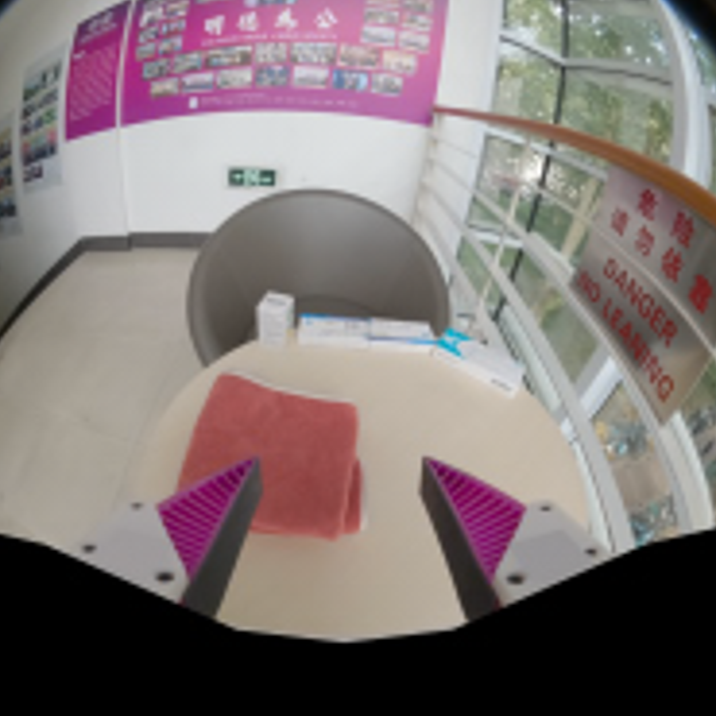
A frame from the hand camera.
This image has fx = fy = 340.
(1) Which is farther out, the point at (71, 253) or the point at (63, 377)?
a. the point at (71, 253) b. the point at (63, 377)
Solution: a
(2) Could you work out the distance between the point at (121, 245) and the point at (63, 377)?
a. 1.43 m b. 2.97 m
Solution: a
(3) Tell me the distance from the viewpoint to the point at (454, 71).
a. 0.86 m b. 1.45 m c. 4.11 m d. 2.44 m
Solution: b
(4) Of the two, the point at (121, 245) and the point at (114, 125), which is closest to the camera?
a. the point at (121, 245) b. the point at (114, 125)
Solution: b
